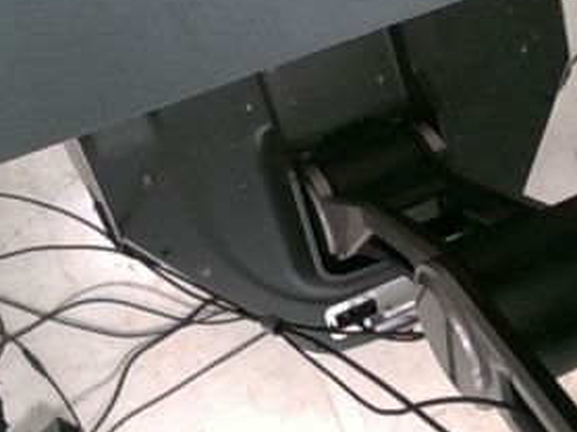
From the camera's viewpoint, the closer of the spot at pixel (148, 202) and the spot at pixel (194, 312) is the spot at pixel (148, 202).
Straight-line distance, the spot at pixel (372, 266) to the spot at pixel (287, 21): 754 millimetres.
The spot at pixel (463, 46) is at a depth of 963 millimetres.
Between the spot at pixel (69, 387) and the spot at pixel (372, 266), the one that comes first in depth is the spot at pixel (372, 266).
Looking at the spot at pixel (287, 21) and the spot at pixel (233, 237), the camera sits closer to the spot at pixel (287, 21).
Taking depth into account, the spot at pixel (233, 237) and the spot at pixel (148, 202) are 111 millimetres apart.
